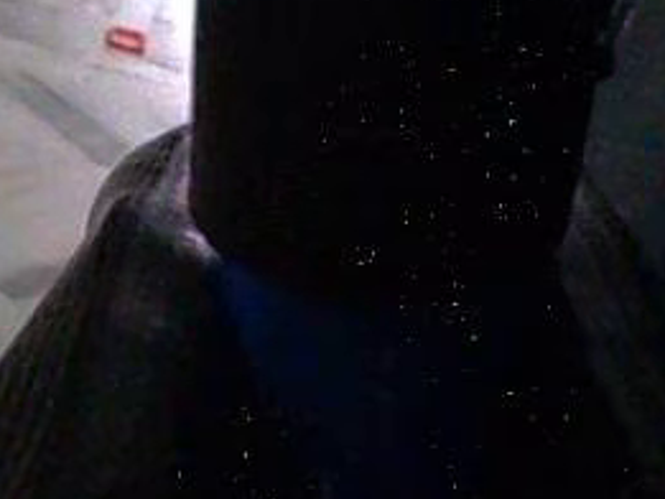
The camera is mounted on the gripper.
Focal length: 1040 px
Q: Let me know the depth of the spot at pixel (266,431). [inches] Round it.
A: 3 inches
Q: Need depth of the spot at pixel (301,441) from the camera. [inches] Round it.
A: 3 inches
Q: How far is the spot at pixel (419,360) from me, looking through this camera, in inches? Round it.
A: 3 inches
